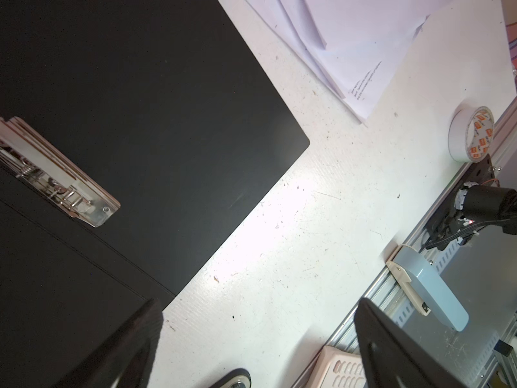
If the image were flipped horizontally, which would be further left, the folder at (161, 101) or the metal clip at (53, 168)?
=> the folder
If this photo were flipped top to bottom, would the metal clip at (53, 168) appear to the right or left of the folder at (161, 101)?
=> left
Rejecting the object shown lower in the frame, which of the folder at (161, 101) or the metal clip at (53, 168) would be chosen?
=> the folder
